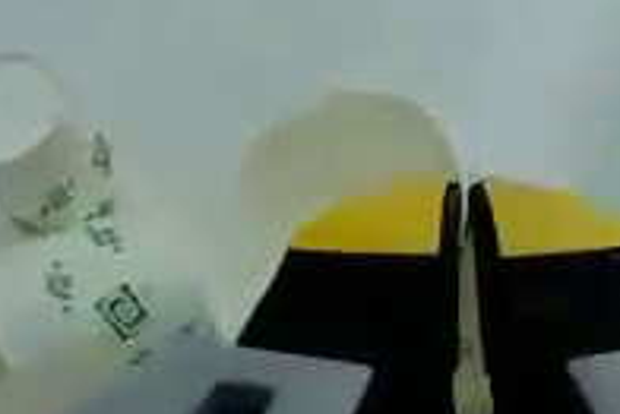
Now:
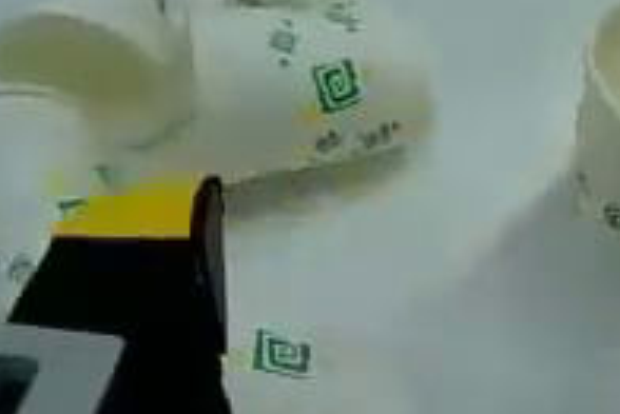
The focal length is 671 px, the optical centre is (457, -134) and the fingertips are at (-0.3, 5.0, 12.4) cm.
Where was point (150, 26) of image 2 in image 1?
out of view
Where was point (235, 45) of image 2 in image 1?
[18, 302]
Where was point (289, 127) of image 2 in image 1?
[97, 359]
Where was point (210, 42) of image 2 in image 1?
out of view
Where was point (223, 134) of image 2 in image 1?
[40, 380]
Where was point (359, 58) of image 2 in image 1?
[133, 279]
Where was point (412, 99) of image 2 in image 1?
[194, 305]
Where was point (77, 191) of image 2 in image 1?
out of view
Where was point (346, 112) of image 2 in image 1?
[142, 333]
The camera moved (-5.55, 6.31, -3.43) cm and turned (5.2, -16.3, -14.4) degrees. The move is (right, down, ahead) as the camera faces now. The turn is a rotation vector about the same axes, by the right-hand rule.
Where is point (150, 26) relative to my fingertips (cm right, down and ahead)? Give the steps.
Match in image 1: out of view, so can't triangulate
Depth ≈ 22.7 cm
Right of the camera ≈ -11.5 cm
Down from the camera ≈ 6.0 cm
Offset = (right, down, depth) - fingertips = (-11.5, 6.0, 22.7) - (-0.3, 5.0, 12.4) = (-11.2, 1.0, 10.3) cm
Would the fingertips close on that exact spot? no
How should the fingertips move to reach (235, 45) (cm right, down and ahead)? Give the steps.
Match in image 1: (18, 302)
Lens distortion: too large to triangulate
Depth ≈ 20.6 cm
Right of the camera ≈ -7.3 cm
Down from the camera ≈ 5.9 cm
Offset = (right, down, depth) - fingertips = (-7.3, 5.9, 20.6) - (-0.3, 5.0, 12.4) = (-7.0, 0.9, 8.2) cm
Would the fingertips close on that exact spot? no
